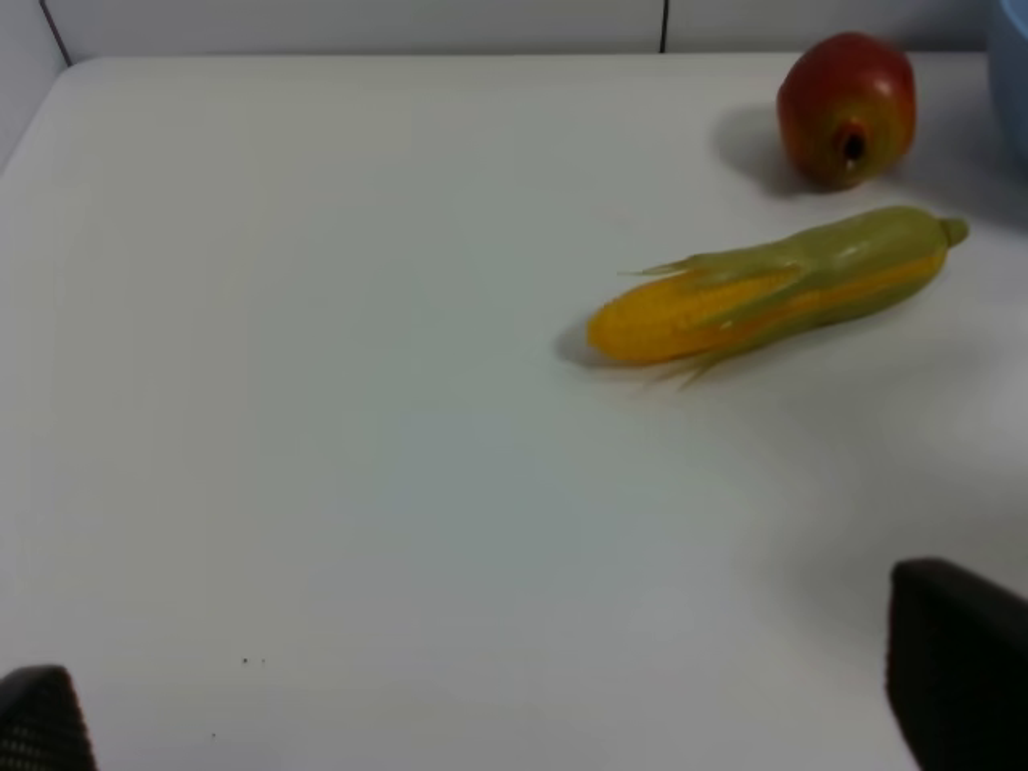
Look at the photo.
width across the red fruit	2.5 inches.
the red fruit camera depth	18.4 inches.
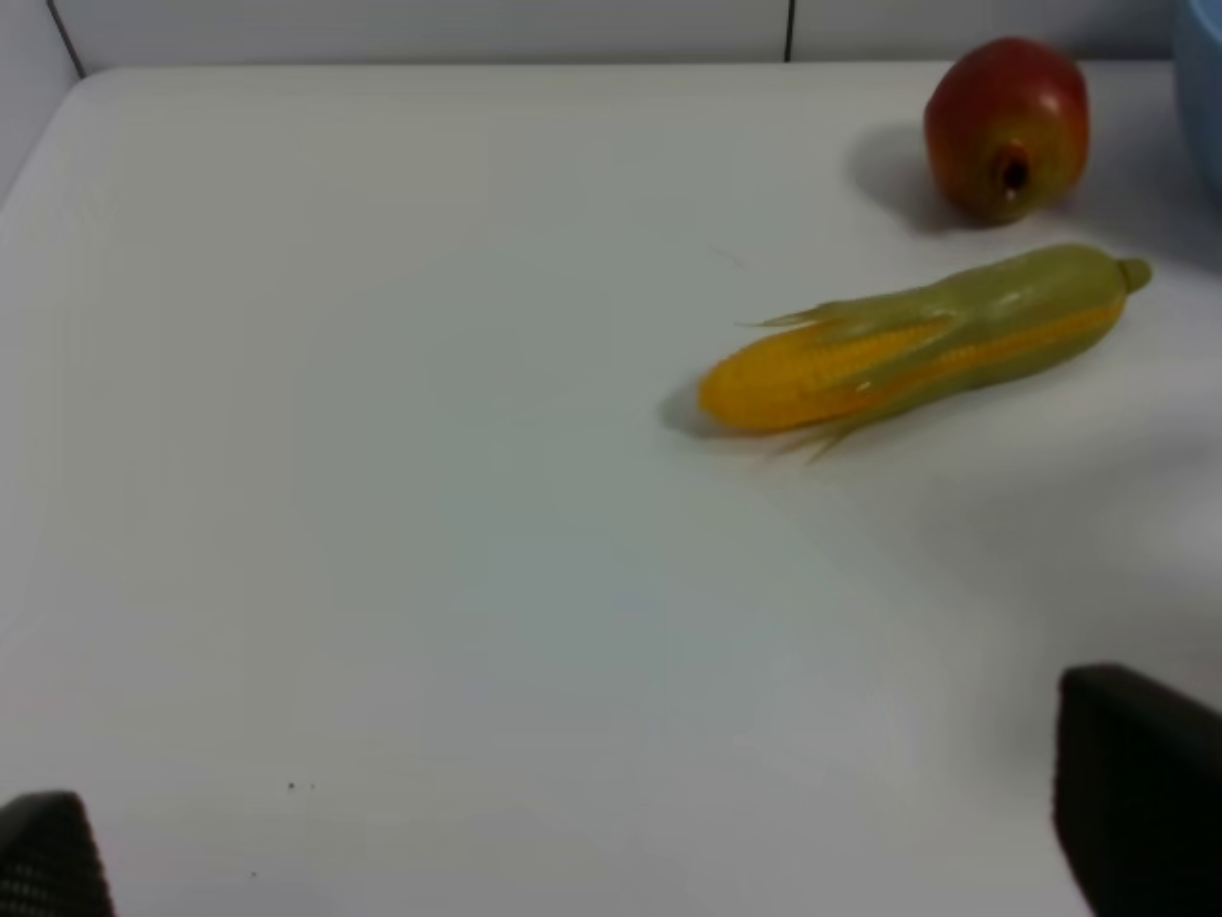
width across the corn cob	1.6 inches.
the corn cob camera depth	16.3 inches.
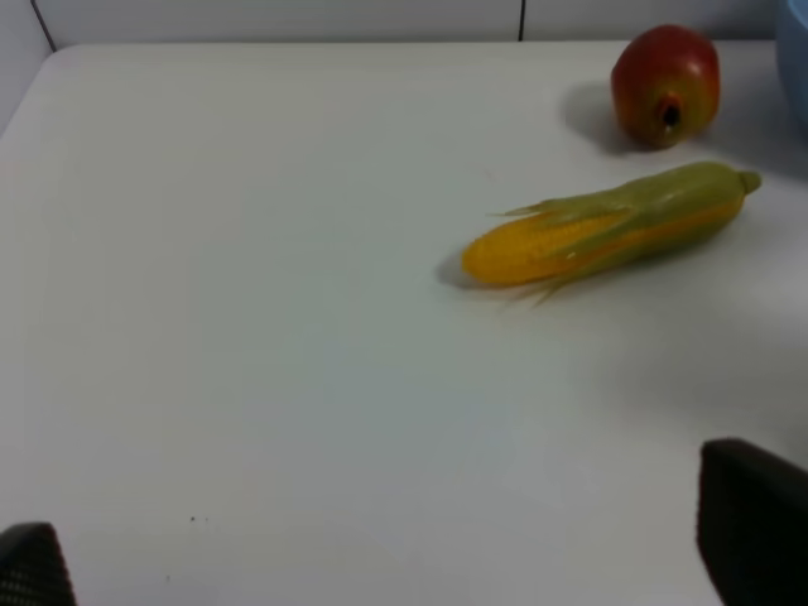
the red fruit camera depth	18.4 inches.
